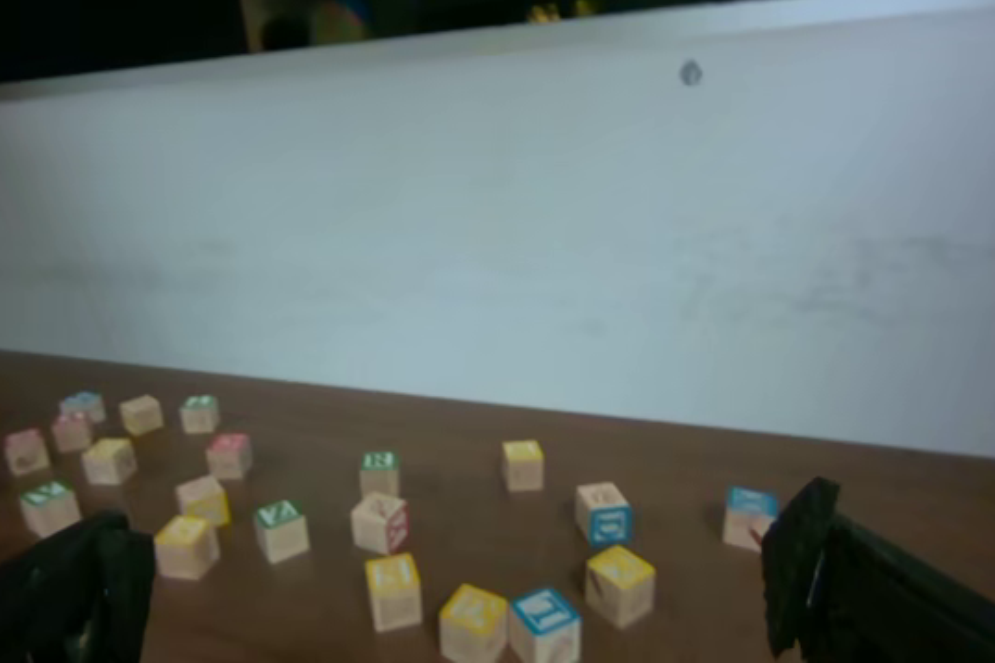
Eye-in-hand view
Give me the depth of the yellow-faced cube seen at (617, 578). -> Roughly 37.0 cm.
How broad is the yellow-faced cube seen at (617, 578)? -> Roughly 4.7 cm.
